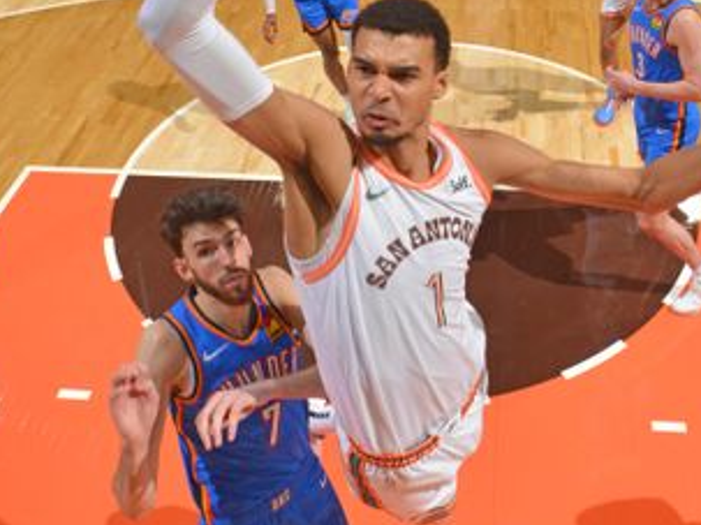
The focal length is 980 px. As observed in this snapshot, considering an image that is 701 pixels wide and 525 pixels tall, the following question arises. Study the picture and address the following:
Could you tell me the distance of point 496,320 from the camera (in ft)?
16.9

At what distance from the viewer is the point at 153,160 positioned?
6.52m

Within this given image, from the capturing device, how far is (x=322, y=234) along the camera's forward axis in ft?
7.16

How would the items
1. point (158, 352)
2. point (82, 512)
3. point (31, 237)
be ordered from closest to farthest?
point (158, 352) → point (82, 512) → point (31, 237)

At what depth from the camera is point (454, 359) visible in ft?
7.94

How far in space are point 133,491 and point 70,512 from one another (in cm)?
179

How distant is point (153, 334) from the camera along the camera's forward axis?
9.54 feet

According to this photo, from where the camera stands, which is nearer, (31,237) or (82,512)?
(82,512)

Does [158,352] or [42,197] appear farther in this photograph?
[42,197]

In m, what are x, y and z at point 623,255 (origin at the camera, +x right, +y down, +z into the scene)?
(1.58, -0.04, 5.53)

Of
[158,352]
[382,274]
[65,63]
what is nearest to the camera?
[382,274]

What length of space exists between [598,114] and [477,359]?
452cm

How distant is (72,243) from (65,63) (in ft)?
7.90

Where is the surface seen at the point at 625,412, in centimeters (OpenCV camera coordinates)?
(132, 71, 463)

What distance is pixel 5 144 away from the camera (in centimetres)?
676

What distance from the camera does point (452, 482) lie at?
2.70 m

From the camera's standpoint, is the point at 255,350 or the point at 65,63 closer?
the point at 255,350

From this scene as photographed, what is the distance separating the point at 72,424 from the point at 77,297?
0.90 meters

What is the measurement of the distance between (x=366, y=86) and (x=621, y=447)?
2889 millimetres

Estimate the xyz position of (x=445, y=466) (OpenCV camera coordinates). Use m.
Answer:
(0.26, 0.53, 2.61)

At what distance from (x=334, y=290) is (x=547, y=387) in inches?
110

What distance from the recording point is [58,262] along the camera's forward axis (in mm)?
5726

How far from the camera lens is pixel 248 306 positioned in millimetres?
3000
